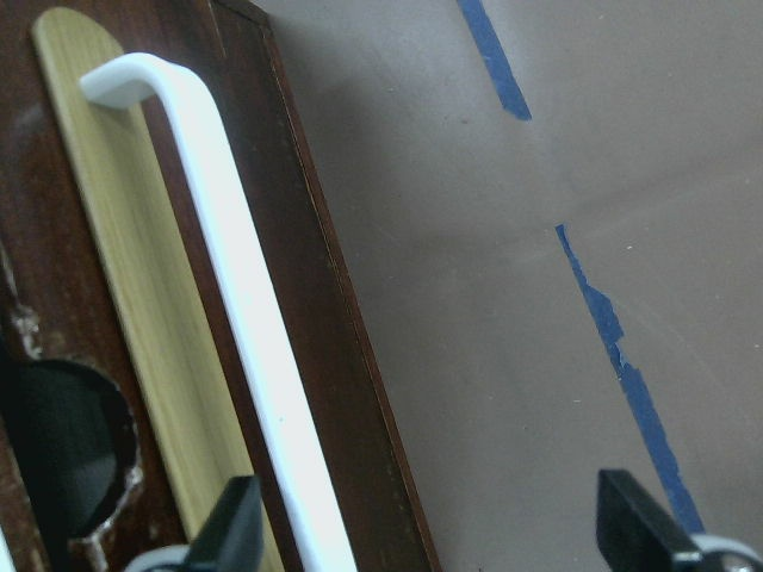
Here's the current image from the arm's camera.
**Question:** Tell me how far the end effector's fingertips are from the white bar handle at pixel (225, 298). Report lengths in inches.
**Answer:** I estimate 3.1 inches.

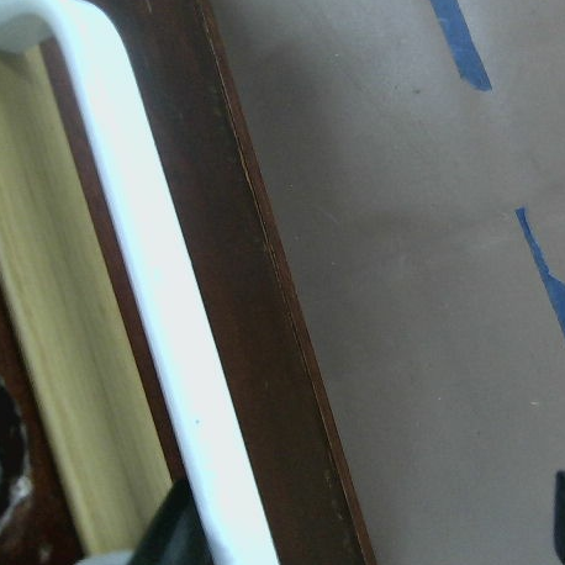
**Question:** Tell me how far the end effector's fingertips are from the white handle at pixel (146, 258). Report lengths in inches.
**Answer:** I estimate 3.7 inches.

